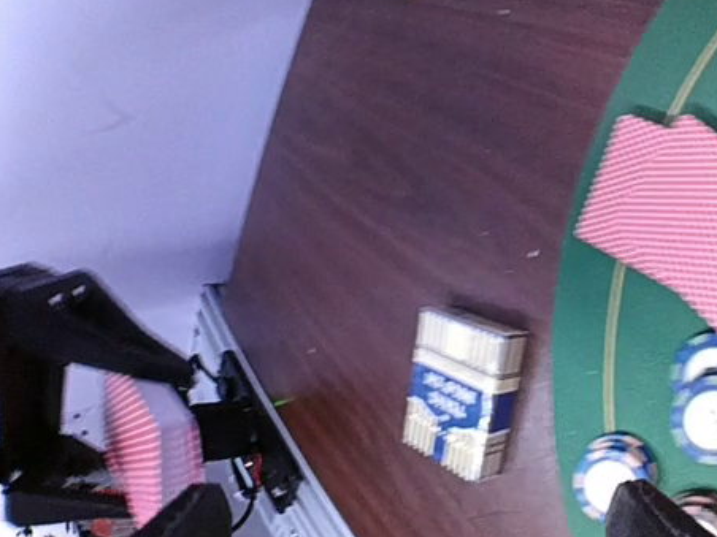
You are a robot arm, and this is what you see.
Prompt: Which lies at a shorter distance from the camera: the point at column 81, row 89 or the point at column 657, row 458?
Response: the point at column 657, row 458

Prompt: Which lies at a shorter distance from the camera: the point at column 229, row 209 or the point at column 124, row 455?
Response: the point at column 124, row 455

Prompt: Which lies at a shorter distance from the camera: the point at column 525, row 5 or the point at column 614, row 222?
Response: the point at column 614, row 222

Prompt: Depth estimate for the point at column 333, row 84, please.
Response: 18.0 in

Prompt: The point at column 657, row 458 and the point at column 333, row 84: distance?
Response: 15.2 in

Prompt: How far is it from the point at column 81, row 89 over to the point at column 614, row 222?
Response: 20.6 in

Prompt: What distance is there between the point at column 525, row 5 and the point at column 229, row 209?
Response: 18.3 in

